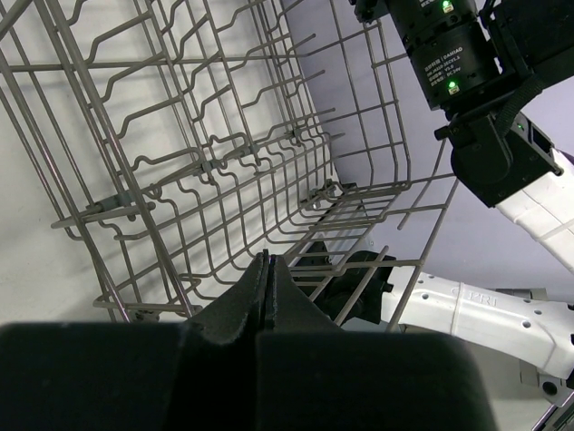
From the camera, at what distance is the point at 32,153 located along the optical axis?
277mm

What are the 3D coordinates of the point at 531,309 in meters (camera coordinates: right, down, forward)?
(0.261, 0.101, 0.375)

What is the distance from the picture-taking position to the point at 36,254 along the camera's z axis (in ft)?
0.904

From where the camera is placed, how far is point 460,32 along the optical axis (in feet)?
0.868

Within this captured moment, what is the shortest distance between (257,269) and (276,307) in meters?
0.034

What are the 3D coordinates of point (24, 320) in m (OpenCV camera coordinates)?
(-0.199, 0.080, 0.265)

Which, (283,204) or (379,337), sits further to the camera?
(283,204)

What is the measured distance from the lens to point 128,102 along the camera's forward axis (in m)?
0.348

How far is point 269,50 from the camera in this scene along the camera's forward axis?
1.733 feet

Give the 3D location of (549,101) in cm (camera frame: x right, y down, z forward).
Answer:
(36.2, -15.8, 48.8)

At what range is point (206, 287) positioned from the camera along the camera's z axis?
406mm

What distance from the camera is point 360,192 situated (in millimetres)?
667

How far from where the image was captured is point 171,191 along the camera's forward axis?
382 millimetres

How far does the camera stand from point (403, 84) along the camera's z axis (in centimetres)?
57.2

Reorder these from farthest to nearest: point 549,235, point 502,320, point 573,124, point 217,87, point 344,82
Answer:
point 344,82
point 573,124
point 217,87
point 502,320
point 549,235

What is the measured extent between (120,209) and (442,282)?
14.07 inches

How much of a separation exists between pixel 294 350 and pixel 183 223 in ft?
1.235

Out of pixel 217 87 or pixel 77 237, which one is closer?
pixel 77 237

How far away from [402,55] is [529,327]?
1.344 feet

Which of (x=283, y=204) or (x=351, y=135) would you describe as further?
(x=351, y=135)

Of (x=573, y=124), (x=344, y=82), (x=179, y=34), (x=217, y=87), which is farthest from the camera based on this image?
(x=344, y=82)

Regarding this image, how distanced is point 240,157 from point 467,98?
0.275 meters

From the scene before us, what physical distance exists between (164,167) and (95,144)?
7.3 centimetres
